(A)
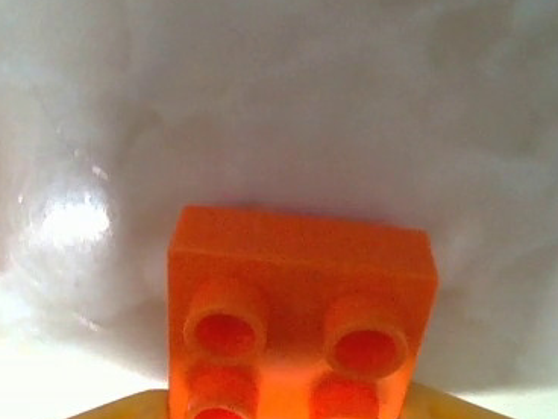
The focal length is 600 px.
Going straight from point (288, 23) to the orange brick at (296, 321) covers 0.035 m.
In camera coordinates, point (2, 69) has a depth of 0.072 m.
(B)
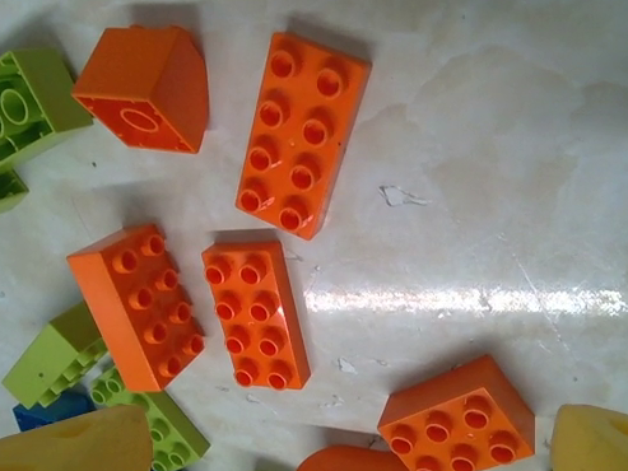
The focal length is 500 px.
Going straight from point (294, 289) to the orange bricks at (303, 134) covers 0.068 m.
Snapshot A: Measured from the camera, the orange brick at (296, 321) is 0.074 m away.
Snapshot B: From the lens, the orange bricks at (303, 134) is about 0.161 m away.
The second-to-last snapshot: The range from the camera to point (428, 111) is 0.071 m.
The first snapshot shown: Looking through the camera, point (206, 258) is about 0.071 m away.
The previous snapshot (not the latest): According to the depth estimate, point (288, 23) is 0.067 m from the camera.
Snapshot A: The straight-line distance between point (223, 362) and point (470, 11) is 0.050 m.
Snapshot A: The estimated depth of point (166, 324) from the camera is 0.093 m.
